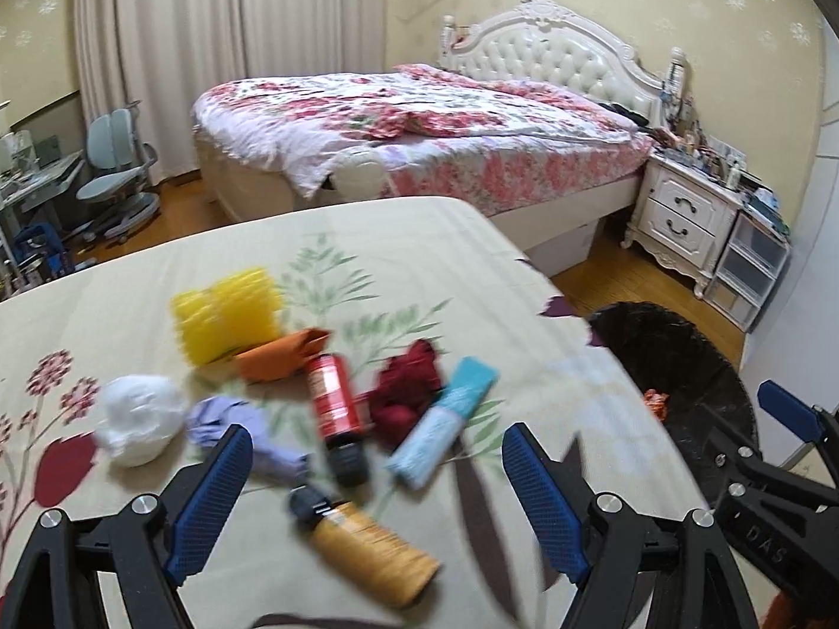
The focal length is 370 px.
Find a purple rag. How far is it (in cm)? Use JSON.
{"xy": [208, 420], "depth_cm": 17.5}
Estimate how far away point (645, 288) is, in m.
1.335
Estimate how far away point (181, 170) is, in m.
2.305
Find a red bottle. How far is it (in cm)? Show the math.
Pixel: (340, 428)
Edges: (318, 425), (358, 415)
Size in the image = sqrt((358 - 318)^2 + (425 - 415)^2) = 41 px
Real size ≈ 2.0 cm
Depth = focal length * real size / size in the image = 370 * 2.0 / 41 = 18.0 cm
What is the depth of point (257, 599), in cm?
12.3
